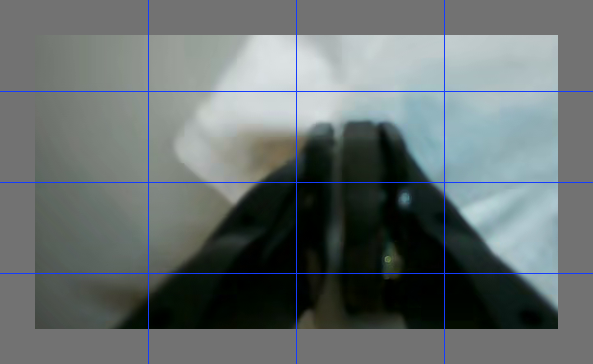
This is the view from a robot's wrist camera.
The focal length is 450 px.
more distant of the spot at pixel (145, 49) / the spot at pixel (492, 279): the spot at pixel (145, 49)
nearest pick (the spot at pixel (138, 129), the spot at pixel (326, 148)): the spot at pixel (326, 148)
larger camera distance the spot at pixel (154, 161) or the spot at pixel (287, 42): the spot at pixel (154, 161)
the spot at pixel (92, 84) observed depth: 0.18 m
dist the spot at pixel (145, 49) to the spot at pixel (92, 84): 0.04 m
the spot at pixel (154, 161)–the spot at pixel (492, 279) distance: 0.15 m
